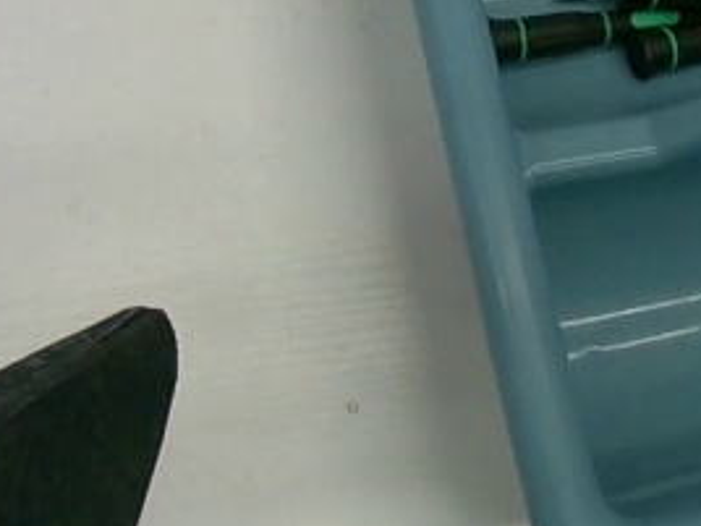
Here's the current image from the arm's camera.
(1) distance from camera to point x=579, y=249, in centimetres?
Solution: Seen from the camera, point x=579, y=249 lies at a depth of 35.0 centimetres.
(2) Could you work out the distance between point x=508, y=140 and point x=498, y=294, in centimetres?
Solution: The Euclidean distance from point x=508, y=140 to point x=498, y=294 measures 4.4 centimetres.
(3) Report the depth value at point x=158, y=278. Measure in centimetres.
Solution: The distance between the lens and point x=158, y=278 is 36.4 centimetres.
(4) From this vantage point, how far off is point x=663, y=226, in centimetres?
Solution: In this image, the depth of point x=663, y=226 is roughly 34.9 centimetres.
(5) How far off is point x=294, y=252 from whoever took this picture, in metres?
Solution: In camera coordinates, point x=294, y=252 has a depth of 0.367 metres.
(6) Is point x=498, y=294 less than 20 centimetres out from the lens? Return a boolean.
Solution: False
